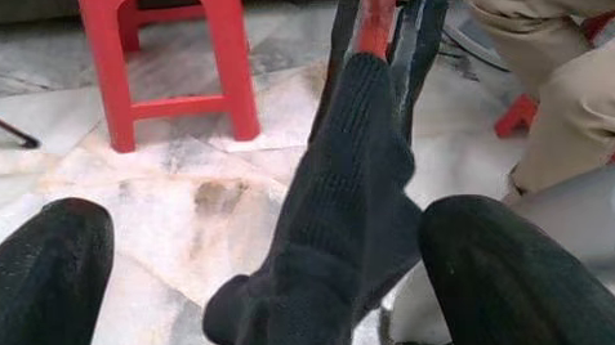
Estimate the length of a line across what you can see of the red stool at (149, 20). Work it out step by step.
True span ~ 28.8 cm
Endpoints: (87, 29), (241, 7)
Apparent span = sqrt((241 - 87)**2 + (29 - 7)**2) = 156 px
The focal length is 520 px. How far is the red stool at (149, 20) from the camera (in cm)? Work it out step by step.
Distance from the camera = focal length * true span / apparent span = 520 * 28.8 / 156 = 96.0 cm
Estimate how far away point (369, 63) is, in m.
0.127
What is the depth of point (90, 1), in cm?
92.1
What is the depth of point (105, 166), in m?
1.146
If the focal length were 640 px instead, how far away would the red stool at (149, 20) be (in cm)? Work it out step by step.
Distance from the camera = focal length * true span / apparent span = 640 * 28.8 / 156 = 118.2 cm
